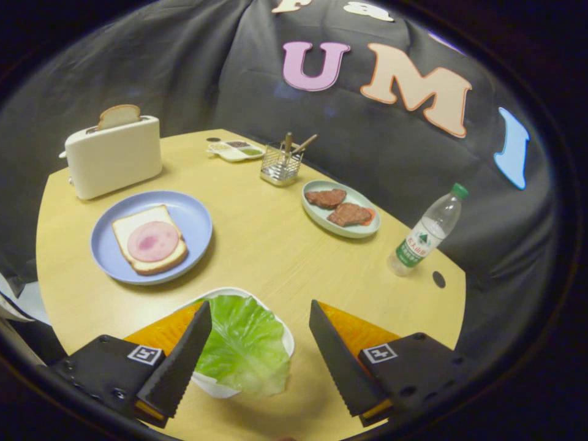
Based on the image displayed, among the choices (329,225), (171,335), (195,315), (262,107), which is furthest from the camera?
(262,107)

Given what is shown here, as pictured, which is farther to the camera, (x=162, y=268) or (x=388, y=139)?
(x=388, y=139)

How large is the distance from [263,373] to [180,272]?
0.180 meters

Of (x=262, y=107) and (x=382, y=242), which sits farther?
(x=262, y=107)

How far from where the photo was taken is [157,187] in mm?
385

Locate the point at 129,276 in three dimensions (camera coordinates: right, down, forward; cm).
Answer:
(-22.4, 8.8, 19.8)

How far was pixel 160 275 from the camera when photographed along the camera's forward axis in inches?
8.73

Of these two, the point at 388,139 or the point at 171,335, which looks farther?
the point at 388,139

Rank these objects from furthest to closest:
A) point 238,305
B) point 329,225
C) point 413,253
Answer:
point 329,225 → point 413,253 → point 238,305

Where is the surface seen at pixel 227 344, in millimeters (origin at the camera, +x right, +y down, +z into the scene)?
(-70, 161, 177)

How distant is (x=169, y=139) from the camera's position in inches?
24.53

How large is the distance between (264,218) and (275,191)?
4.72 inches

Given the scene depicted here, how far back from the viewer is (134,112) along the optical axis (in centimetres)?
24.9

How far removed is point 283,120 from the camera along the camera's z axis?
732 mm

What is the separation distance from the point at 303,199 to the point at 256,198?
0.106 metres

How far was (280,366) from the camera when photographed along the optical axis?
167 millimetres

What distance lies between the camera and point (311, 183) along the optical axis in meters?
0.503

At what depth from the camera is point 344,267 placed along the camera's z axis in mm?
347

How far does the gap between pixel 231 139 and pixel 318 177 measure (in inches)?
16.26

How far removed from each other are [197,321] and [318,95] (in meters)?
0.800

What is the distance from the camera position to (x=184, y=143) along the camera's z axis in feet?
2.035

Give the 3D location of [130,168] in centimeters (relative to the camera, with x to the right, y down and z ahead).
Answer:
(-34.8, -13.7, 31.7)
